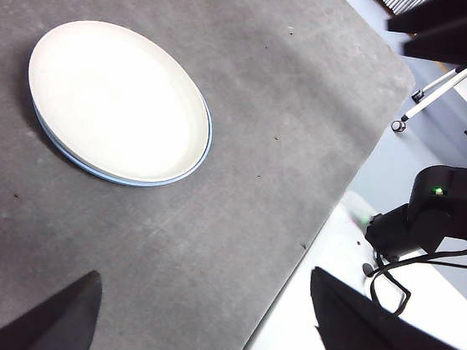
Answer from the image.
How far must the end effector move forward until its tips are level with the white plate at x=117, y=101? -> Close to 34.3 cm.
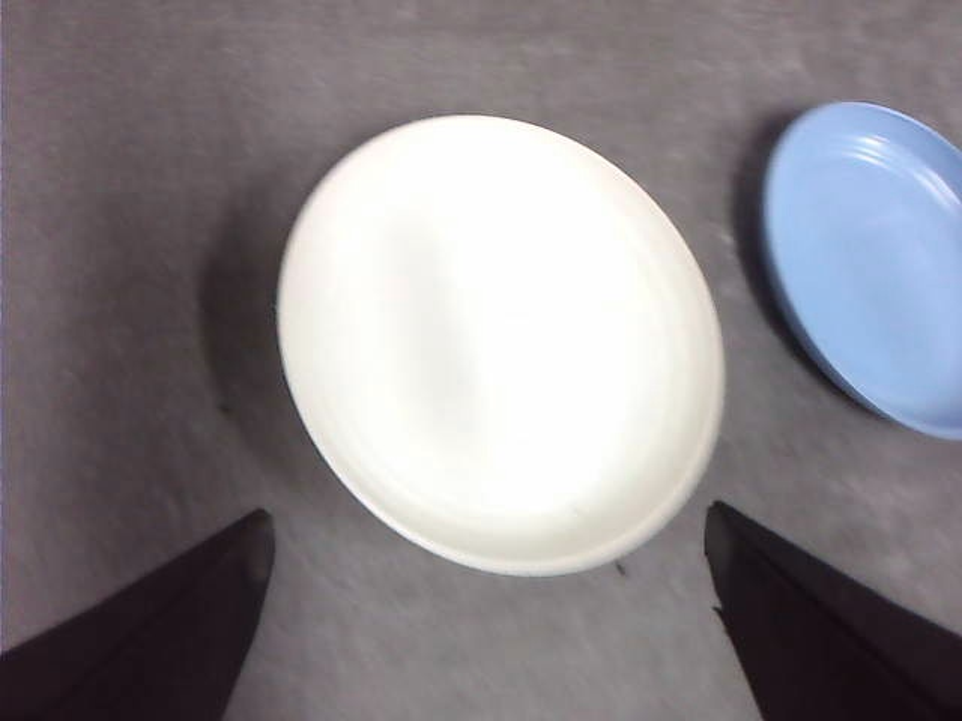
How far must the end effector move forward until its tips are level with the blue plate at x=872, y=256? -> Close to 30.0 cm.
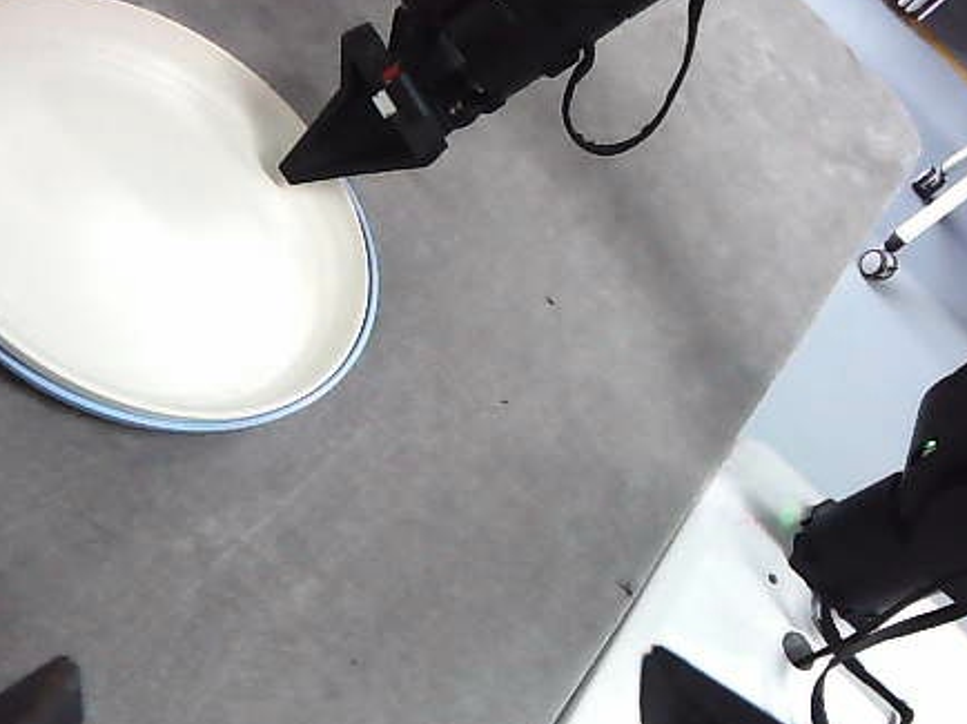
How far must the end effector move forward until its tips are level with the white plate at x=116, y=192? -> Close to 34.5 cm.
